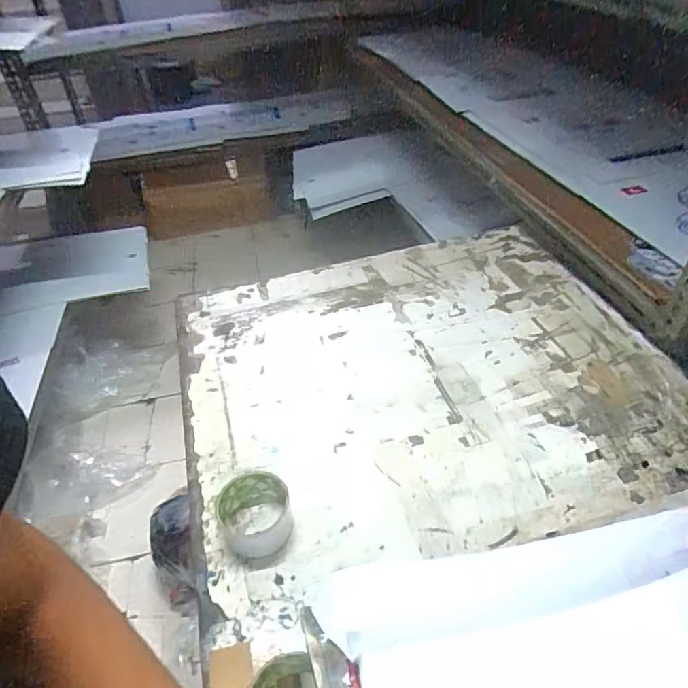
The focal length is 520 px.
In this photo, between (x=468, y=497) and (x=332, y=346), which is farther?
(x=332, y=346)

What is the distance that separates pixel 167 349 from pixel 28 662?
1.76 metres

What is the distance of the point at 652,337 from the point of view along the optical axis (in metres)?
0.78

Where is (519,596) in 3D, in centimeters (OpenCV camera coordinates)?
(16.5, 23.7, 49.0)

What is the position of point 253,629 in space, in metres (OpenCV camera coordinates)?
(-0.091, 0.289, 0.527)

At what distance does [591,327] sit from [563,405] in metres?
0.18

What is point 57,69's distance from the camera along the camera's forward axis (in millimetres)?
2163

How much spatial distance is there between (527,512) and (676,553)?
0.475 ft

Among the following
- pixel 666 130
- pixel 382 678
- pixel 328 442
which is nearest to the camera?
pixel 382 678

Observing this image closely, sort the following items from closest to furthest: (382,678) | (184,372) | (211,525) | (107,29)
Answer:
(382,678), (211,525), (184,372), (107,29)

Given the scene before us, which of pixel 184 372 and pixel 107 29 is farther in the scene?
pixel 107 29

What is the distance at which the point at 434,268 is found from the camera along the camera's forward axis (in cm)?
98.3

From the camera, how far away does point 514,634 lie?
473mm

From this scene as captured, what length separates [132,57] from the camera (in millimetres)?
2002

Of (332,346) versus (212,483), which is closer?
(212,483)

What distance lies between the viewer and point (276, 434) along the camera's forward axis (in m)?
0.71

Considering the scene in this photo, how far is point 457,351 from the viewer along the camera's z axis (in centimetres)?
81.1

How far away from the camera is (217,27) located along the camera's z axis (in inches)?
78.06

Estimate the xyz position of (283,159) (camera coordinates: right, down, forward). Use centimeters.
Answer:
(-27.4, -83.2, 234.8)

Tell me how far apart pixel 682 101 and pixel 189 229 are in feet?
6.80

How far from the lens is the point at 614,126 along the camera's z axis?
1262mm

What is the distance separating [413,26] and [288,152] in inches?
34.76

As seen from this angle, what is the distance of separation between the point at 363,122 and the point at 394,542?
1.80 m
